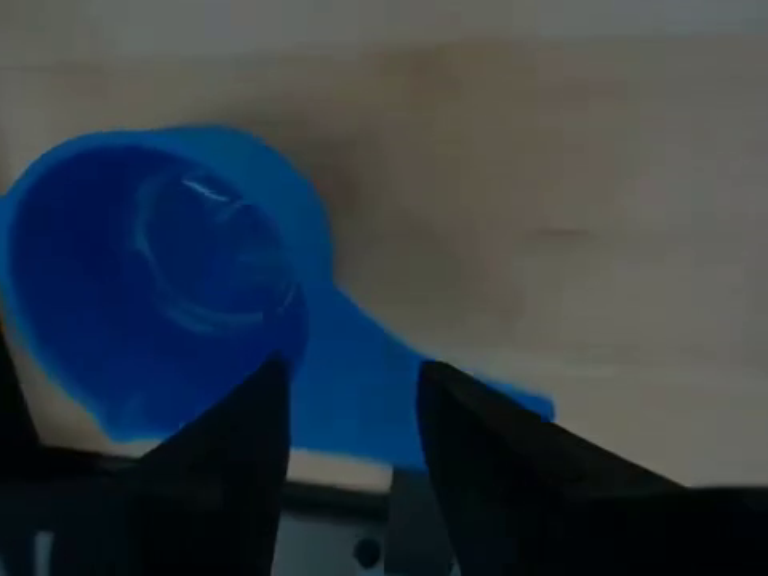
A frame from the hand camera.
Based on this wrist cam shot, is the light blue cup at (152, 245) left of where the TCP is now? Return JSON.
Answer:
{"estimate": true}
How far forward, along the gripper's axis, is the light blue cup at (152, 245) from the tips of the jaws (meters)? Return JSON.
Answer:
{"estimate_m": 0.065}
